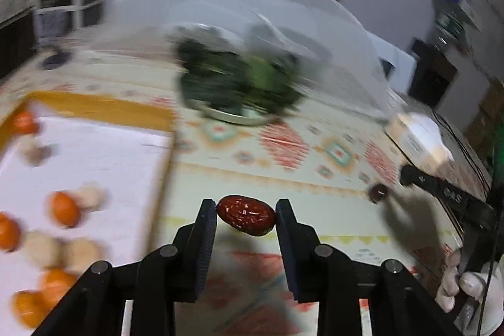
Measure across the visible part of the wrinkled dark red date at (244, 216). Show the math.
Real size ≈ 1.8 cm
Opposite edges: (239, 230), (252, 198)
Size in pixels = √((252 − 239)² + (230 − 198)²) = 35 px
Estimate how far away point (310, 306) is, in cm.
17.2
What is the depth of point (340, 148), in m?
0.355
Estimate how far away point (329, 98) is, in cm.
44.5
